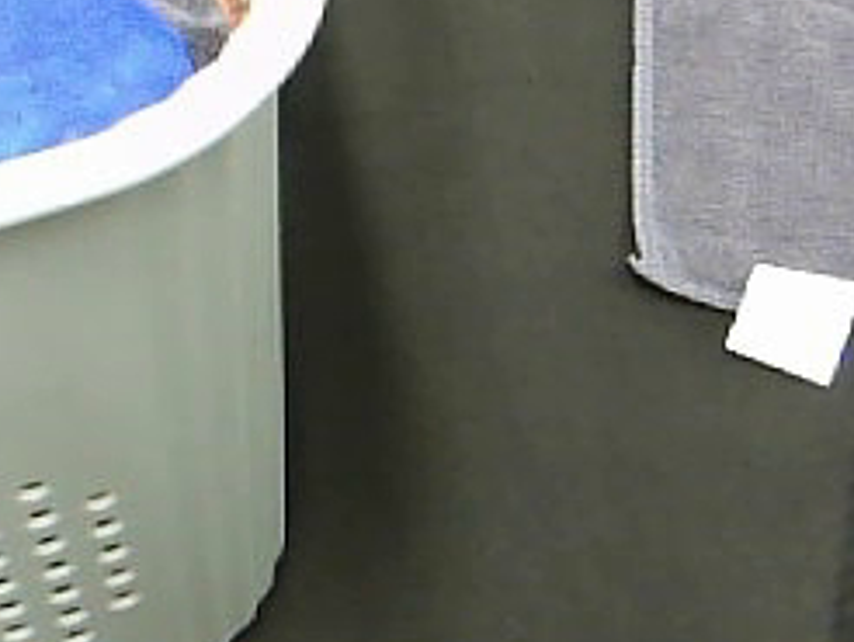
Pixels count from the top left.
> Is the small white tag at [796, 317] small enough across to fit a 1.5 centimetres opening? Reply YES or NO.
NO
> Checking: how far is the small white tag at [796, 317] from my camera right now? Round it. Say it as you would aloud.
forty-three centimetres
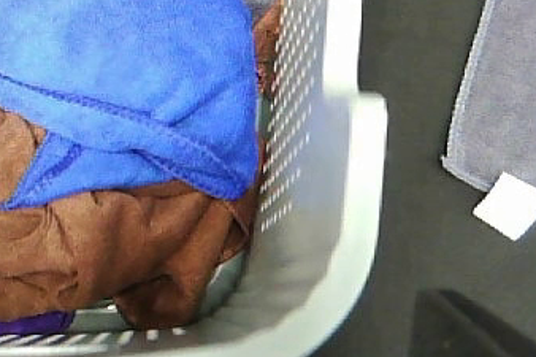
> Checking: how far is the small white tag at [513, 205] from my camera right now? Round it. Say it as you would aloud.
forty centimetres
